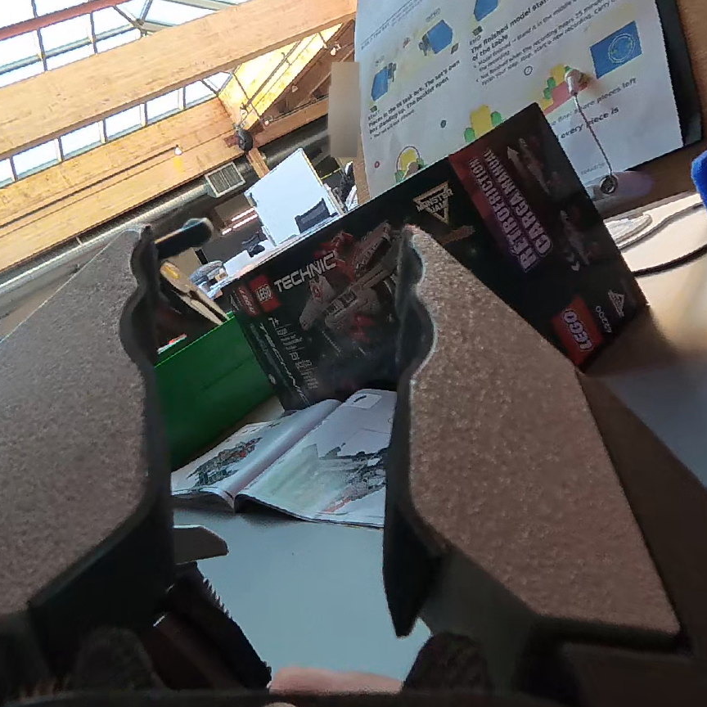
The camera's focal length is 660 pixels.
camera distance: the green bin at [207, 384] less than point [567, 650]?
no
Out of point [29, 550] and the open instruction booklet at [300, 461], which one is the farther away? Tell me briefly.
The open instruction booklet at [300, 461].
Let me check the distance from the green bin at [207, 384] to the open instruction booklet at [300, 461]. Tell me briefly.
Just about 0.293 m.
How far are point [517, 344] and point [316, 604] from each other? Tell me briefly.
Around 0.231 m, point to point.
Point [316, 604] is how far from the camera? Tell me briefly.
Somewhere near 0.301 m.
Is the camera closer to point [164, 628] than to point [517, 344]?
no
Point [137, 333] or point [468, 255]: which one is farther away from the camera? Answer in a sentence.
Point [468, 255] is further.
